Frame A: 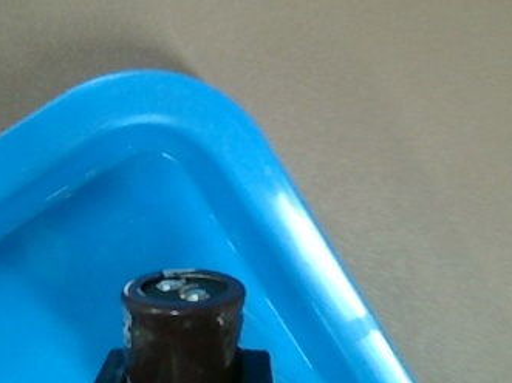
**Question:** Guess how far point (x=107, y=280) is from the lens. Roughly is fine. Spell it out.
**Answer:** one hundred eighty-six millimetres

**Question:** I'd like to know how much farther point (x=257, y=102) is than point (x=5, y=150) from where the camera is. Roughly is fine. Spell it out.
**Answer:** forty-one millimetres

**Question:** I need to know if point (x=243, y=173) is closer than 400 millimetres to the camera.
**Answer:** yep

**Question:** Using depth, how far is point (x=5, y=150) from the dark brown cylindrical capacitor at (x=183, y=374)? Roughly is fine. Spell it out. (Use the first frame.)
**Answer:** sixty-nine millimetres

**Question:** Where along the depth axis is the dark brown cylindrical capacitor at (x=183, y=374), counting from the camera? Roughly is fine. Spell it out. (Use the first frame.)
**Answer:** one hundred twenty-nine millimetres

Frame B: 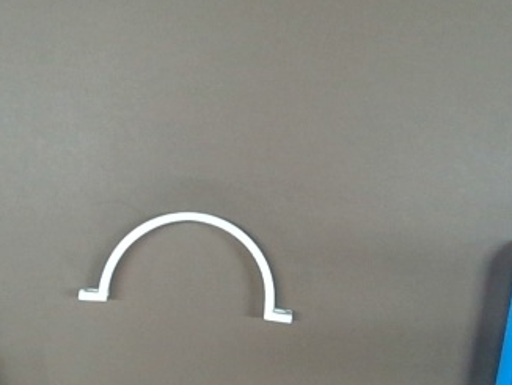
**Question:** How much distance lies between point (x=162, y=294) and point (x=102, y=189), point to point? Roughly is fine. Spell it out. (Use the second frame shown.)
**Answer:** one hundred fifteen millimetres

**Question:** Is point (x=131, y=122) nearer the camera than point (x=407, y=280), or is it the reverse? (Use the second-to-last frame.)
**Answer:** point (x=131, y=122)

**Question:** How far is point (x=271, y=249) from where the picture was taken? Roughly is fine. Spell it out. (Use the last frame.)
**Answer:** five hundred eighty-four millimetres

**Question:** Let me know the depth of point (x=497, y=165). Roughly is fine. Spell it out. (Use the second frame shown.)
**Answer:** six hundred one millimetres

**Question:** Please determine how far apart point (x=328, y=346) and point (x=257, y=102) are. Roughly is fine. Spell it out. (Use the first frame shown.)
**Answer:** seventy-seven millimetres

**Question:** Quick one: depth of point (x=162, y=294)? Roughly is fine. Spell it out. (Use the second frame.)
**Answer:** five hundred seventy-six millimetres

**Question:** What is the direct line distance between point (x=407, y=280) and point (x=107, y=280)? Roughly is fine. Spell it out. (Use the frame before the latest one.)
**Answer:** ninety-nine millimetres

